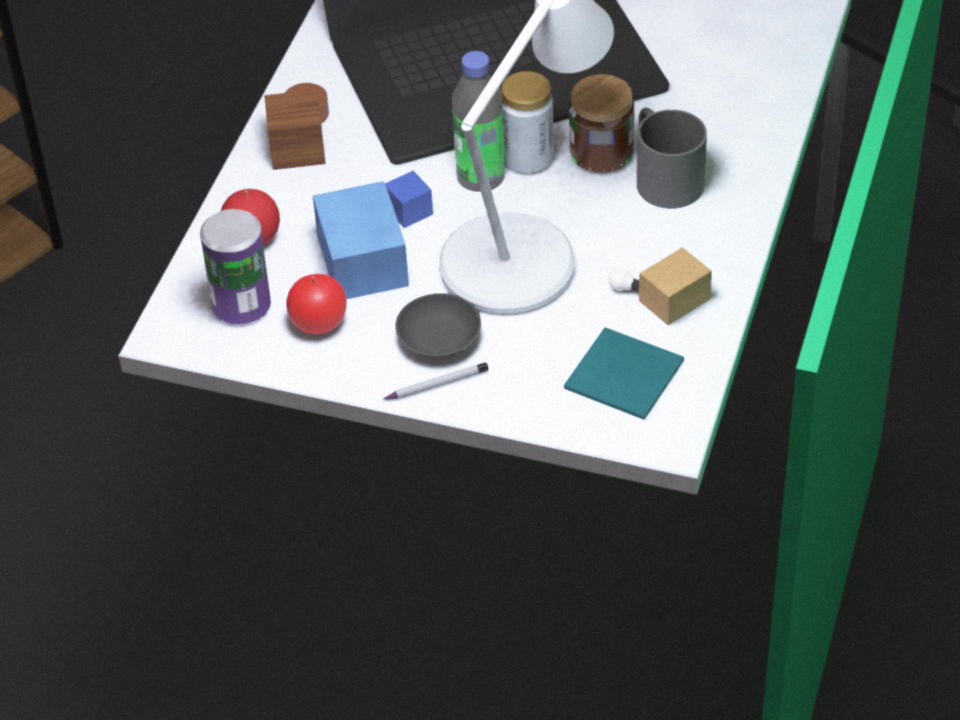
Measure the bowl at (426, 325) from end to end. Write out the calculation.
True span ≈ 9.4 cm
Edge pixels: (395, 325), (481, 325)
Apparent span = 481 - 395 = 86 px
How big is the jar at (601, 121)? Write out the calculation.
True span ≈ 11.3 cm
Edge pixels: (601, 74), (601, 172)
Apparent span = 172 - 74 = 98 px
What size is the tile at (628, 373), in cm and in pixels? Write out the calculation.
True span ≈ 9.7 cm
Edge pixels: (583, 356), (665, 388)
Apparent span = √((665 - 583)² + (388 - 356)²) = 88 px
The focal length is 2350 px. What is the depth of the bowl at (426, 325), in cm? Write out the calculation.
Distance from the camera = focal length × true span / apparent span = 2350 × 9.4 / 86 = 256.9 cm
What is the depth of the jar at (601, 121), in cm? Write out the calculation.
Distance from the camera = focal length × true span / apparent span = 2350 × 11.3 / 98 = 271.0 cm
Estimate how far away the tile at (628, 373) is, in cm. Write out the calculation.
Distance from the camera = focal length × true span / apparent span = 2350 × 9.7 / 88 = 259.0 cm
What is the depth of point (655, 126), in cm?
269.9
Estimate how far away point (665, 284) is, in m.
2.55
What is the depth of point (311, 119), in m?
2.73
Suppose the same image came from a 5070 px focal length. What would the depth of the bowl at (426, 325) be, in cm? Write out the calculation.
Distance from the camera = focal length × true span / apparent span = 5070 × 9.4 / 86 = 554.2 cm
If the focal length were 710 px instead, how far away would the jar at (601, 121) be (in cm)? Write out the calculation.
Distance from the camera = focal length × true span / apparent span = 710 × 11.3 / 98 = 81.9 cm
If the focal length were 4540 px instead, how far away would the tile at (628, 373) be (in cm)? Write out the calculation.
Distance from the camera = focal length × true span / apparent span = 4540 × 9.7 / 88 = 500.4 cm
